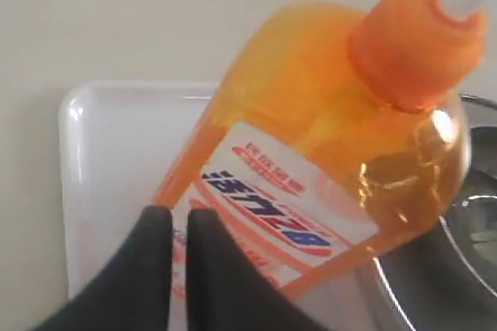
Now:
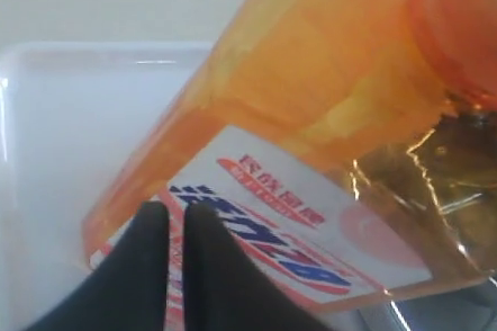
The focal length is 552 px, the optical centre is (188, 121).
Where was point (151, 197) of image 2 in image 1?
[188, 184]
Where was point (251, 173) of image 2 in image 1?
[254, 156]
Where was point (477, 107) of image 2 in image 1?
[400, 107]
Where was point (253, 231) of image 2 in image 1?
[260, 206]
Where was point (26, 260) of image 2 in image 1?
[92, 250]
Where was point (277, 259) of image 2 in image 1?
[280, 229]
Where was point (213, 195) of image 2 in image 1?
[231, 178]
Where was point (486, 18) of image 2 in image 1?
[394, 47]
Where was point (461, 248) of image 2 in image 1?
[397, 207]
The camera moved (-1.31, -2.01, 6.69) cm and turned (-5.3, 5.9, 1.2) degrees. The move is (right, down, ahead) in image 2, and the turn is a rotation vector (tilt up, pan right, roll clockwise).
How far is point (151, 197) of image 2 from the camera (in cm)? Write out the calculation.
Same point in image 1: (188, 184)
Lens distortion: small
Corrected for the turn = (188, 184) rotated by (5.3, -5.9, -1.2) degrees = (132, 133)
Disparity in y = 133 - 197 = -64 px
Pixels from centre = 133 - 121 = 12 px
Depth = (focal length * move down - pixels from centre * move ahead) / disparity = (552 * (-2.01) - 12 * 6.69) / (-64) = (-1109.52 - 80.28) / (-64) = -1189.8 / (-64) = 18.6 cm
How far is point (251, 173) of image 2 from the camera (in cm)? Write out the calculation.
Same point in image 1: (254, 156)
Lens distortion: small
Corrected for the turn = (254, 156) rotated by (5.3, -5.9, -1.2) degrees = (197, 104)
Disparity in y = 104 - 173 = -69 px
Pixels from centre = 104 - 121 = -17 px
Depth = (focal length * move down - pixels from centre * move ahead) / disparity = (552 * (-2.01) - (-17) * 6.69) / (-69) = (-1109.52 - (-113.73)) / (-69) = -995.79 / (-69) = 14.4 cm
